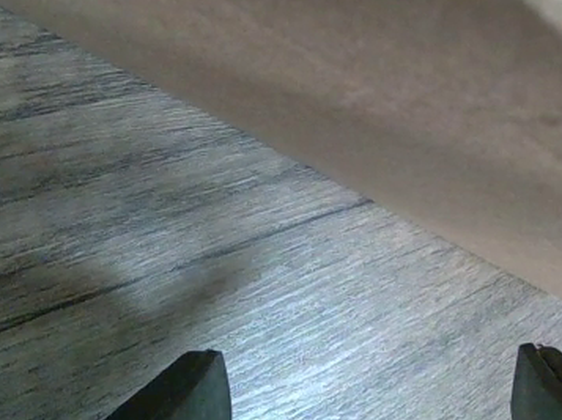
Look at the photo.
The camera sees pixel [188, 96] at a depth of 4.1 inches.
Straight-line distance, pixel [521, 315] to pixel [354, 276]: 2.3 inches.
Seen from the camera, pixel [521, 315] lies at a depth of 6.3 inches.
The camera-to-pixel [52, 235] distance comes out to 4.1 inches.
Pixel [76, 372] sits 4.3 inches from the camera.
